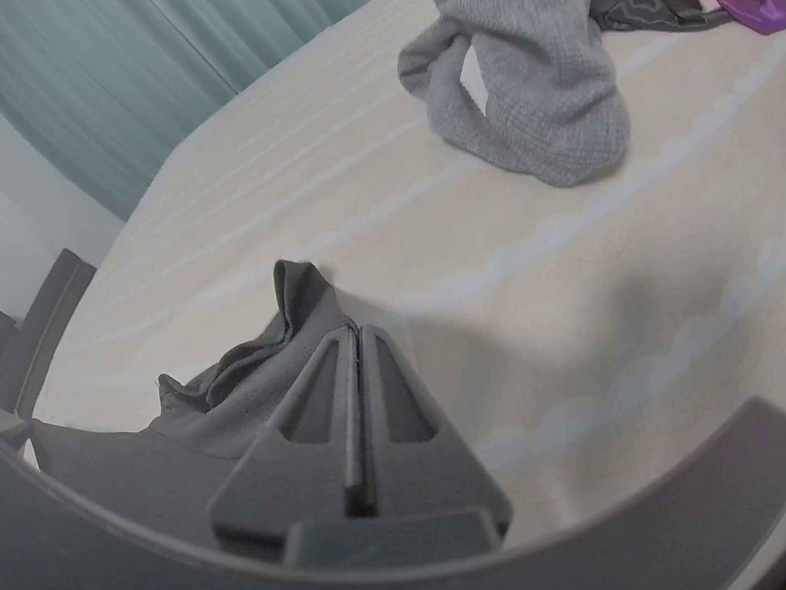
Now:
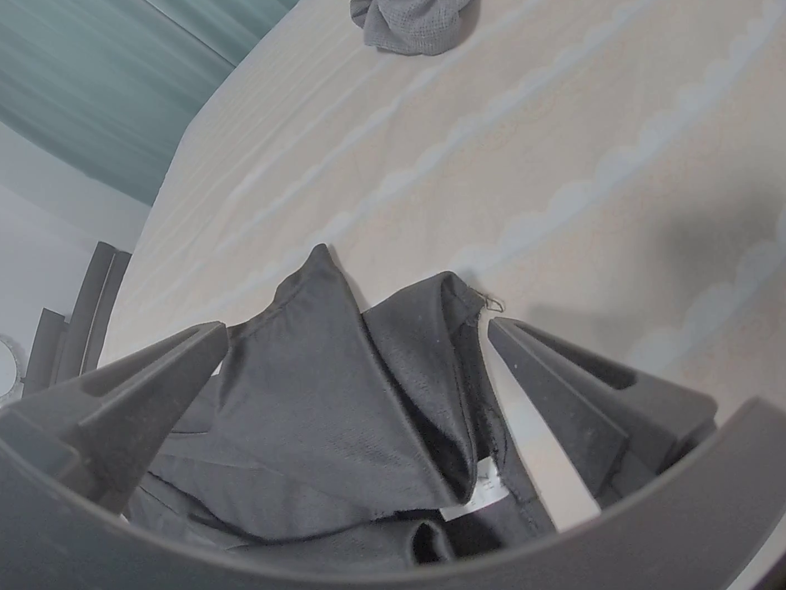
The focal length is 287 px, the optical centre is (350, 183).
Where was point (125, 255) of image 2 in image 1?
[90, 269]
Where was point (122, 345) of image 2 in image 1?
[60, 404]
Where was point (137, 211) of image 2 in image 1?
[111, 225]
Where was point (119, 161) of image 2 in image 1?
[100, 167]
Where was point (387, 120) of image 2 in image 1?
[480, 301]
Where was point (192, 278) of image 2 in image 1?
[137, 391]
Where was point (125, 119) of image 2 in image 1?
[114, 126]
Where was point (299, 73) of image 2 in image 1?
[312, 133]
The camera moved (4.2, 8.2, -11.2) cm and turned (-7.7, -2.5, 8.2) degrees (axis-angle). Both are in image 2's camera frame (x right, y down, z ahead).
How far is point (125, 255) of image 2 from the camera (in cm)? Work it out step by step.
Same point in image 1: (90, 269)
Lens distortion: too large to triangulate
Depth ≈ 191.6 cm
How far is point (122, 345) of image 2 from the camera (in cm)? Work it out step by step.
Same point in image 1: (60, 404)
Lens distortion: too large to triangulate
Depth ≈ 50.8 cm
